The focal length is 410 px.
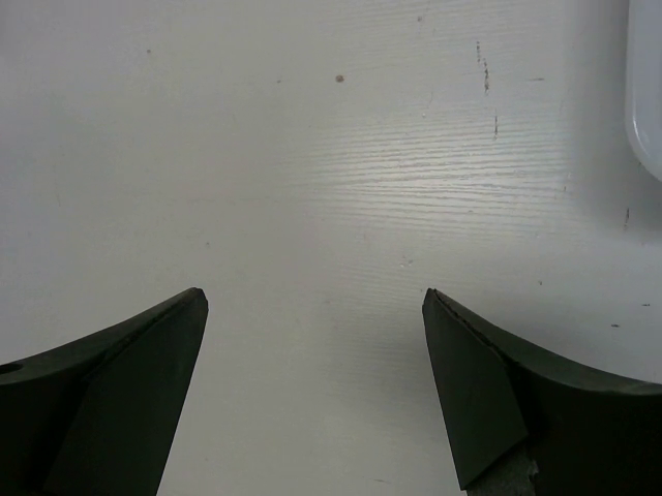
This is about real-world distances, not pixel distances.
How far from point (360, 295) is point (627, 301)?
181 mm

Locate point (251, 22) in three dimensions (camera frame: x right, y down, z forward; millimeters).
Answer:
(-70, -204, 353)

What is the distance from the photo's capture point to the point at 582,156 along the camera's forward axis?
266 millimetres

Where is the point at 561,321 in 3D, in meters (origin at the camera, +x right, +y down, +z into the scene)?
(0.156, 0.046, 0.273)

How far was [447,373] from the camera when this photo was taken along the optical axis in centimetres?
12.2

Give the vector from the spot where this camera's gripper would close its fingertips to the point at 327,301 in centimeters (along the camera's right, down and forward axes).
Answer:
(0.3, 2.2, 18.6)

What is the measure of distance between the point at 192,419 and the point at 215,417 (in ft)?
0.090

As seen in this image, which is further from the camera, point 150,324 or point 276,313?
point 276,313

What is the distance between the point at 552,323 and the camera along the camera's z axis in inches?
10.84

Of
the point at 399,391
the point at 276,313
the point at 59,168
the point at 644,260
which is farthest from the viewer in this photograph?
the point at 59,168

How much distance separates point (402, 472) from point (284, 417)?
4.23 inches

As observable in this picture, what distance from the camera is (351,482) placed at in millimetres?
333

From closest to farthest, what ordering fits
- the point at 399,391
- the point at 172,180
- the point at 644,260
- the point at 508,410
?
1. the point at 508,410
2. the point at 644,260
3. the point at 399,391
4. the point at 172,180

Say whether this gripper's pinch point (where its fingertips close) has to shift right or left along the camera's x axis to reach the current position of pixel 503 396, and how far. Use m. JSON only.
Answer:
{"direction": "right", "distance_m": 0.042}

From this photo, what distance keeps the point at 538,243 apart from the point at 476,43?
149mm

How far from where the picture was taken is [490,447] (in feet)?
0.293

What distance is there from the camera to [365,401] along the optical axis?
326 millimetres

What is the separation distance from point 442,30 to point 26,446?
0.330 meters

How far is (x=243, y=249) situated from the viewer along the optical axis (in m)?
0.363

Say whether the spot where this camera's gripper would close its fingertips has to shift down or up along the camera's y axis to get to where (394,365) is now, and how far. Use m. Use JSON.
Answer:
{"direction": "down", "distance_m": 0.070}

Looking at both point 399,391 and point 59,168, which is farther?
point 59,168

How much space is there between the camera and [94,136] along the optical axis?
427 millimetres

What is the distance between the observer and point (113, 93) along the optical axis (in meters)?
0.415

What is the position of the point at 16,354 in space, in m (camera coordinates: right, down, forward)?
(-0.384, 0.123, 0.488)

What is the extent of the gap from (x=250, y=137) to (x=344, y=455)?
0.927ft

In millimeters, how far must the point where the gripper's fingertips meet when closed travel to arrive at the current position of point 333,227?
186
